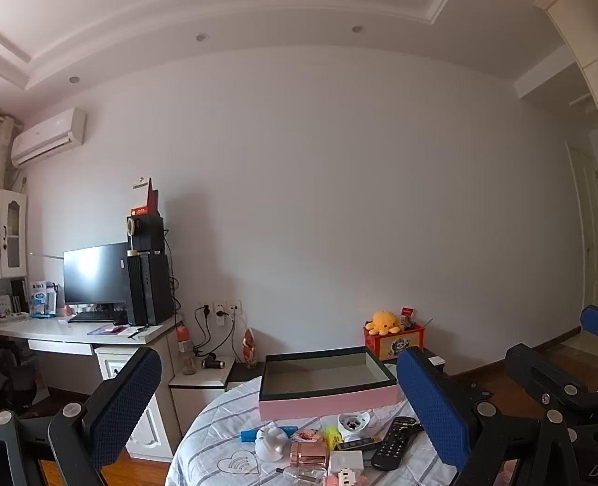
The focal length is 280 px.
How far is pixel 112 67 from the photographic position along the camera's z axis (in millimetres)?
1522

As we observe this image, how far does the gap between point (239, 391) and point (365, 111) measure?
184.1 centimetres

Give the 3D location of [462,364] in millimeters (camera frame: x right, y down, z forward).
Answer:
(1222, 854, 1708)

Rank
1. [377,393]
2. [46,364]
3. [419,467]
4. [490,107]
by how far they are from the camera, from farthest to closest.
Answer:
1. [490,107]
2. [46,364]
3. [377,393]
4. [419,467]

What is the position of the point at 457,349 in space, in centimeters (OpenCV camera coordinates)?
(115.8, 72.7, 171.1)

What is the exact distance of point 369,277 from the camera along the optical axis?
1696 millimetres

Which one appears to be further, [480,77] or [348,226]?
[480,77]

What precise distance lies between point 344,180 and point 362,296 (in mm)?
717

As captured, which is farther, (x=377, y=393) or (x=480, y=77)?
(x=480, y=77)

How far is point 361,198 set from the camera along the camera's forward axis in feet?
5.69

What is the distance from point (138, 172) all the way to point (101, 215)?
39.5 centimetres

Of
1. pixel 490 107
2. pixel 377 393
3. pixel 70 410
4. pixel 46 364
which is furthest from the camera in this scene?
pixel 490 107

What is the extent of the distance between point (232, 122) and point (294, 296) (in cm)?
117.8

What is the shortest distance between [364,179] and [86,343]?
1.82m

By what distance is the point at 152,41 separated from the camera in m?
1.41

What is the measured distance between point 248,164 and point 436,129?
139.4 cm

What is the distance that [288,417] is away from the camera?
48.2 centimetres

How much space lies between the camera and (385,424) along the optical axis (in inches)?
16.78

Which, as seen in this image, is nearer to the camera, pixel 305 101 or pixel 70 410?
pixel 70 410

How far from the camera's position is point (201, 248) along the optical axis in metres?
1.63

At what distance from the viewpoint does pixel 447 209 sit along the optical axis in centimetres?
178.2

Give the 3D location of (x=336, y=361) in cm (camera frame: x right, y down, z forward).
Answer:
(10.5, 31.8, 72.0)

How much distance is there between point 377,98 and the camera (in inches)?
71.28
